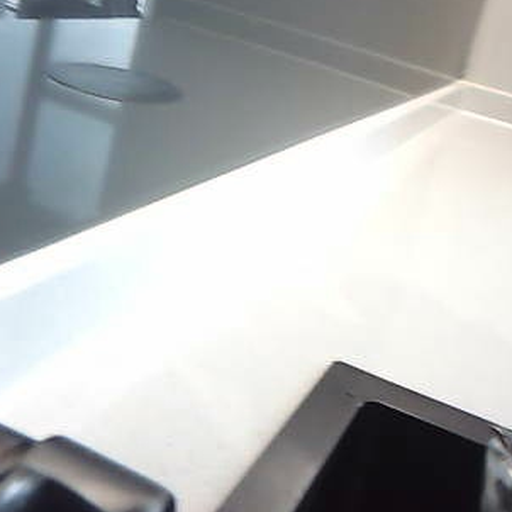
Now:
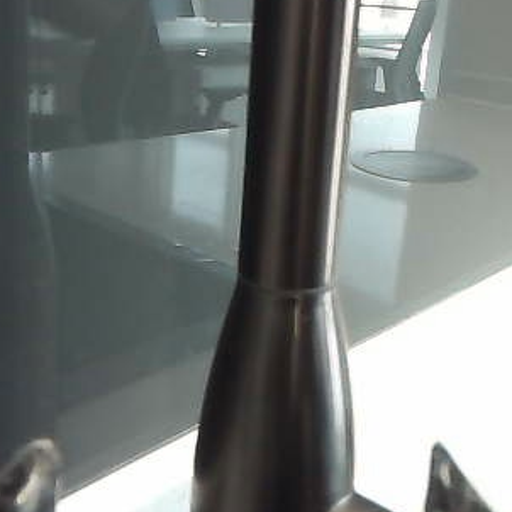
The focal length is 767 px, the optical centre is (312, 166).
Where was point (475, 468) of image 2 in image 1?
[132, 382]
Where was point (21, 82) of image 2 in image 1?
out of view
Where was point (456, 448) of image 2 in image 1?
[117, 363]
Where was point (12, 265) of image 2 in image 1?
out of view
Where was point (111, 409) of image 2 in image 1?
out of view
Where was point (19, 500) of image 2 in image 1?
on the gripper
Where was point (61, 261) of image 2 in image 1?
out of view
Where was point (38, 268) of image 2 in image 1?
out of view
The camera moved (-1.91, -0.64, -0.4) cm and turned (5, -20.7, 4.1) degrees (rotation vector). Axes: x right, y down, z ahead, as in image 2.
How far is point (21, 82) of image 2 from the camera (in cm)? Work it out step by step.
In image 1: out of view, so can't triangulate
Estimated depth ~ 20.1 cm
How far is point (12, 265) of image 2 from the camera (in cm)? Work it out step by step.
In image 1: out of view, so can't triangulate
Estimated depth ~ 21.1 cm
